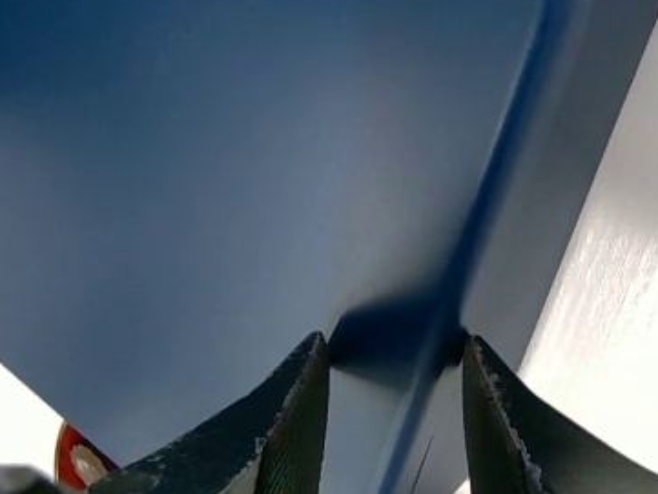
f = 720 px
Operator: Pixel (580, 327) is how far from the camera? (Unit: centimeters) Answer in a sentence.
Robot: Pixel (580, 327) lies at roughly 18.7 centimeters from the camera.
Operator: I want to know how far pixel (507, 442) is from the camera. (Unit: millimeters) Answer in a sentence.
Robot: The range from the camera to pixel (507, 442) is 88 millimeters.
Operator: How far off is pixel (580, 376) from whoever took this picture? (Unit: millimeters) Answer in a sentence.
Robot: From the lens, pixel (580, 376) is about 191 millimeters away.
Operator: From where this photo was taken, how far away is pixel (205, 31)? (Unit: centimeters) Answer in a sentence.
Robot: The camera is separated from pixel (205, 31) by 14.7 centimeters.
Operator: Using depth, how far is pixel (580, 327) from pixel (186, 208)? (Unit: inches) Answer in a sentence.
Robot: The Euclidean distance from pixel (580, 327) to pixel (186, 208) measures 4.2 inches.
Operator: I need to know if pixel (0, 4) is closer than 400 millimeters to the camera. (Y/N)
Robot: Y
